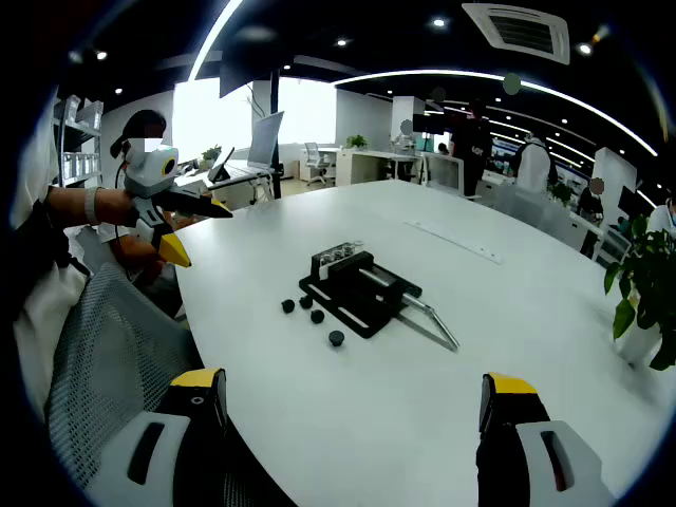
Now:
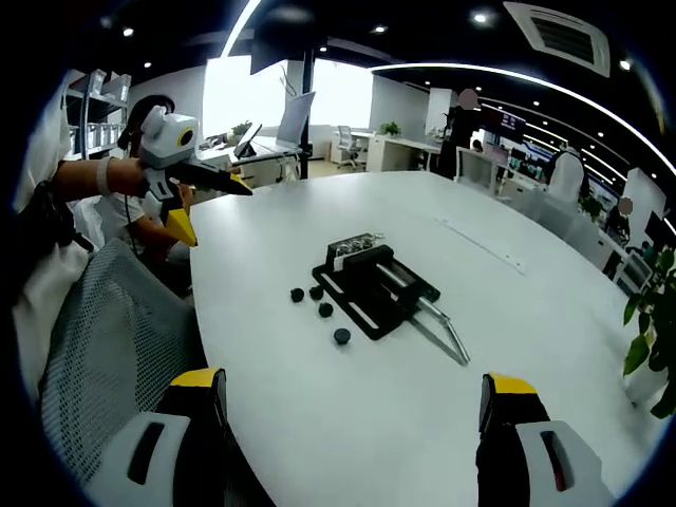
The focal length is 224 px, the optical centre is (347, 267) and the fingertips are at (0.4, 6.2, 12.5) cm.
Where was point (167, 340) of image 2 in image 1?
[168, 361]
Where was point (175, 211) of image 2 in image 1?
[167, 236]
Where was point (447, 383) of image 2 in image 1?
[440, 371]
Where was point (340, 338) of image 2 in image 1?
[335, 339]
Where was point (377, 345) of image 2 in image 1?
[370, 343]
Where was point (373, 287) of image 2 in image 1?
[358, 291]
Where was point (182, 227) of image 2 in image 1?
[175, 250]
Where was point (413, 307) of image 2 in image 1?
[399, 304]
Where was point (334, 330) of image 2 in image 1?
[328, 333]
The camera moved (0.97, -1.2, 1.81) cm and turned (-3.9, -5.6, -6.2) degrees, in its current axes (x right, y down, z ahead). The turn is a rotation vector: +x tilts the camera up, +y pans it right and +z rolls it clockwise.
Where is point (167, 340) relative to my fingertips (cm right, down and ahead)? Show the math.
Same point in image 1: (168, 361)
Lens distortion: too large to triangulate
Depth by eye ~ 19.5 cm
Right of the camera ~ -21.8 cm
Down from the camera ~ 8.9 cm
From the fingertips = (right, down, depth) - fingertips = (-21.8, 8.9, 19.5) - (0.4, 6.2, 12.5) = (-22.2, 2.7, 7.0) cm
Between the fingers? no
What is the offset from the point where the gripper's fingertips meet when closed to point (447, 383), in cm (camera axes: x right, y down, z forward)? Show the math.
Same point in image 1: (440, 371)
Lens distortion: too large to triangulate
Depth by eye ~ 20.7 cm
Right of the camera ~ 11.1 cm
Down from the camera ~ 12.9 cm
From the fingertips = (right, down, depth) - fingertips = (11.1, 12.9, 20.7) - (0.4, 6.2, 12.5) = (10.7, 6.7, 8.2) cm
Between the fingers? no
